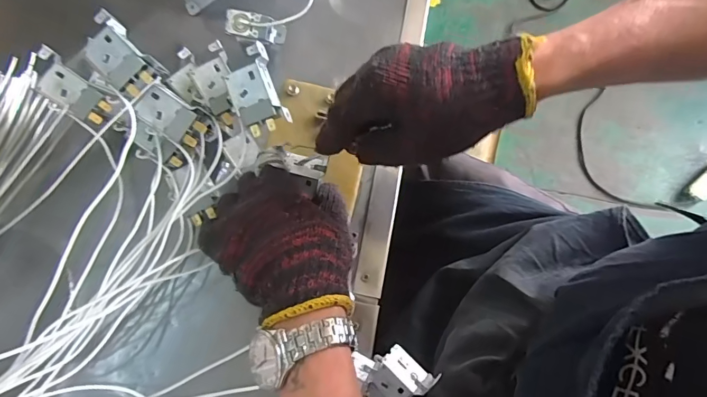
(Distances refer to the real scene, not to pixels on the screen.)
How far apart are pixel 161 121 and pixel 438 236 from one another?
32.2 cm

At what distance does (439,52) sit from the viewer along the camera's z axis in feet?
0.892

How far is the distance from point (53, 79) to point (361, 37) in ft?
1.004

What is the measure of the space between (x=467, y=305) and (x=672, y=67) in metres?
0.249

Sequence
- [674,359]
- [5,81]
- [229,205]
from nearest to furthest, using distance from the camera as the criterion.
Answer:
[674,359] < [229,205] < [5,81]

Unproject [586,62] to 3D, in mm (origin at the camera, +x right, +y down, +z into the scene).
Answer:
(142, -83, 257)

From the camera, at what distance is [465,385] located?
34.8 cm

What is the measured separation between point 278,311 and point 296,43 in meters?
0.318

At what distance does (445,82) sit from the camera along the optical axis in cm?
26.1

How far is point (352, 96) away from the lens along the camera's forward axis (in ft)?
0.921

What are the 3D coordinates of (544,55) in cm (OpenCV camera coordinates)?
(11.9, -8.9, 26.2)

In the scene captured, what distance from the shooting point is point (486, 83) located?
0.851 feet

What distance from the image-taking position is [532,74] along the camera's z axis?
252 millimetres

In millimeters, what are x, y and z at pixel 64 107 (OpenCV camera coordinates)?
(-255, -80, 371)

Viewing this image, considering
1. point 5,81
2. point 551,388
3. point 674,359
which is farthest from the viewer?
point 5,81

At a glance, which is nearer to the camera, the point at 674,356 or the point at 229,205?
the point at 674,356

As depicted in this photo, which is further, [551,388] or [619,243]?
[619,243]

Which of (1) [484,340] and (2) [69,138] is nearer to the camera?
(1) [484,340]

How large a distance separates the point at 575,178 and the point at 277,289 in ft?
3.892

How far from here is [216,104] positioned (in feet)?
1.167

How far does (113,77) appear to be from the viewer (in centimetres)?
31.3

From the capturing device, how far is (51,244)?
0.386 m

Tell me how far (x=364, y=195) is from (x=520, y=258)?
16.1cm
